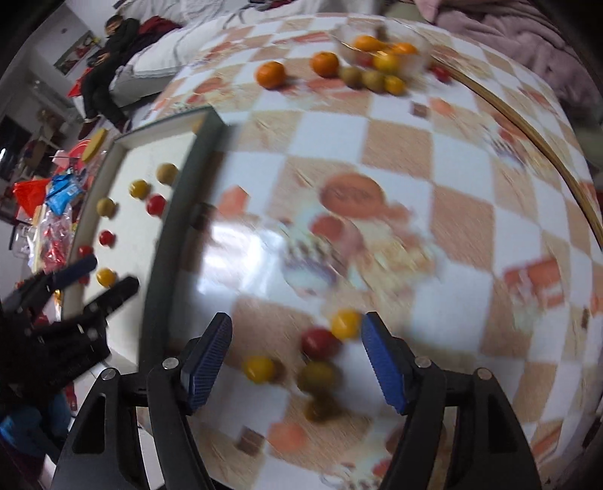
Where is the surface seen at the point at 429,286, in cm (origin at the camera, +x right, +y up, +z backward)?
(9.7, -2.1, -14.8)

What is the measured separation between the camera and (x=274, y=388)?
0.511ft

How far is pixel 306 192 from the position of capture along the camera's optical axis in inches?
7.33

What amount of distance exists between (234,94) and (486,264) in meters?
0.341

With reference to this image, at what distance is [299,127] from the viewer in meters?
0.206

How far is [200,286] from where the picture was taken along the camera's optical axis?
0.189 m

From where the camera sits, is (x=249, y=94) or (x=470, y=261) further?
(x=249, y=94)

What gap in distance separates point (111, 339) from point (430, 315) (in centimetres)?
32.5

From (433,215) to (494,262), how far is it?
6.7 centimetres

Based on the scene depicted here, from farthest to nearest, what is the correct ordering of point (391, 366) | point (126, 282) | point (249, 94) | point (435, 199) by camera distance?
1. point (249, 94)
2. point (435, 199)
3. point (126, 282)
4. point (391, 366)

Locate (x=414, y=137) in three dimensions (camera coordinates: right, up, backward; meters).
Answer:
(0.111, 0.112, -0.176)

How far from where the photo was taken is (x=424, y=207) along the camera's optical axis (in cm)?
16.1

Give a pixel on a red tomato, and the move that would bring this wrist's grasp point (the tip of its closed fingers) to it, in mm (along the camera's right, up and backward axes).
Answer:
(319,342), offset (14, -18, -11)

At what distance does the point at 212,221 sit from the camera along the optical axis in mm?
201

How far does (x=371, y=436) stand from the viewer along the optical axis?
13.0 cm

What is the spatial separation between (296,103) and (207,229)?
0.167 metres

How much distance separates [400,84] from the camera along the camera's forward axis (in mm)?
178

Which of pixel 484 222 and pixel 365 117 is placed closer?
pixel 484 222
